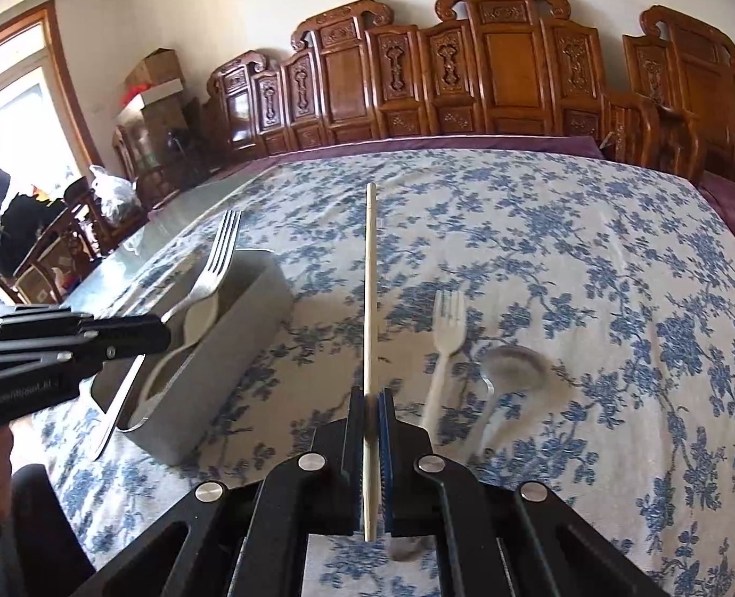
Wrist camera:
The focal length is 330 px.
the spot at pixel (289, 384) depth (cm) ... 24
foreground pick, the spot at pixel (509, 225) vs the spot at pixel (320, 73) ... spot at pixel (509, 225)
the spot at pixel (373, 78) camera distance (cm) ... 116
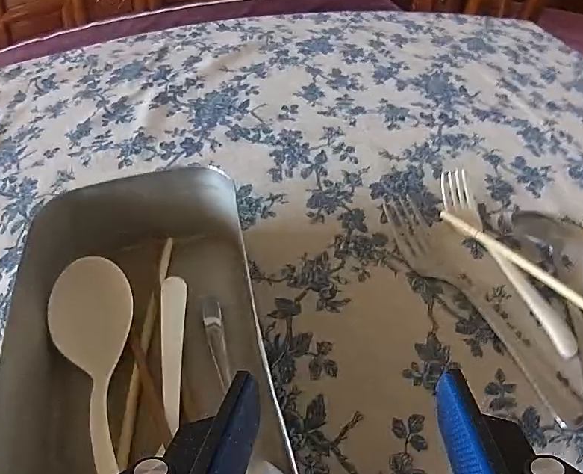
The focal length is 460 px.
the spot at pixel (175, 22) depth (cm) ... 101
foreground pick, the spot at pixel (252, 37) vs the spot at pixel (268, 404) ... spot at pixel (268, 404)
the spot at pixel (39, 66) camera distance (cm) ... 58
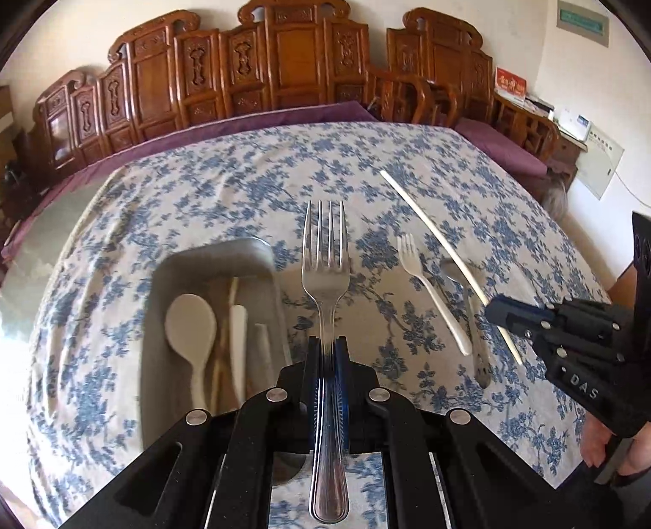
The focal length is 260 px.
the spot at pixel (490, 205) depth (cm) ... 39
foreground pick, the spot at pixel (549, 292) vs the spot at pixel (309, 257) ... spot at pixel (309, 257)
the spot at pixel (506, 436) camera distance (cm) ... 16
